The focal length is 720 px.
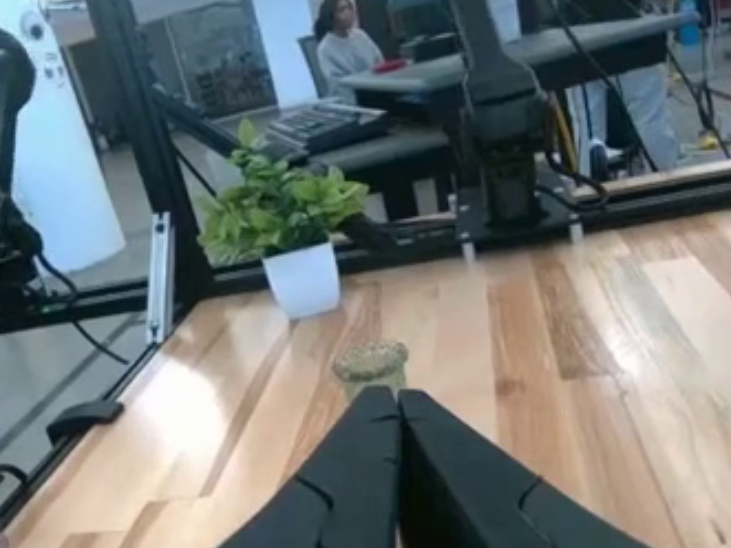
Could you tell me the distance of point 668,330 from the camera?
20.06 inches

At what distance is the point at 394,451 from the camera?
0.082m

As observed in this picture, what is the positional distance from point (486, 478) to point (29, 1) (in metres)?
3.888

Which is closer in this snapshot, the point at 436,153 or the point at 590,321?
the point at 590,321

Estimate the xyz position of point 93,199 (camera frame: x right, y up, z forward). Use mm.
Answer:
(-1375, 374, 3596)

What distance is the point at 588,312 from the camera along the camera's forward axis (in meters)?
0.562

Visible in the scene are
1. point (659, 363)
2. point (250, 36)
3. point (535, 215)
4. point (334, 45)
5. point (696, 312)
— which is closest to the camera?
point (659, 363)

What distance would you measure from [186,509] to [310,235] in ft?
0.944

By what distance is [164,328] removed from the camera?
2.330 ft

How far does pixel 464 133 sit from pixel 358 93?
69.6 cm

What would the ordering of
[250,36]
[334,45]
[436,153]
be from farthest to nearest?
[250,36] > [334,45] > [436,153]

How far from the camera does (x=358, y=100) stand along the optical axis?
4.620 feet

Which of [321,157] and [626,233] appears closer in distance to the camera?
[626,233]

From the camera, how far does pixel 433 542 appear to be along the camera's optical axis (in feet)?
0.256

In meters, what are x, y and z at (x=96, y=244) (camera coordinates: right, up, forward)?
(-1.379, 0.152, 3.629)

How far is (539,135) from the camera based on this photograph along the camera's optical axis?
2.348 ft

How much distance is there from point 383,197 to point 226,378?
536 mm

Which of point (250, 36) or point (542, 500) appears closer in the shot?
point (542, 500)

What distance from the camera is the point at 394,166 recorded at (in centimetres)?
104.4

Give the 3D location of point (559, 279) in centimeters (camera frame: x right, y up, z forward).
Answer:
(16.7, -0.5, 63.4)

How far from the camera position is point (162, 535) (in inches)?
15.88

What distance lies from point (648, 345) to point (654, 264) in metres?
0.148

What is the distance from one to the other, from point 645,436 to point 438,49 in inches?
48.47
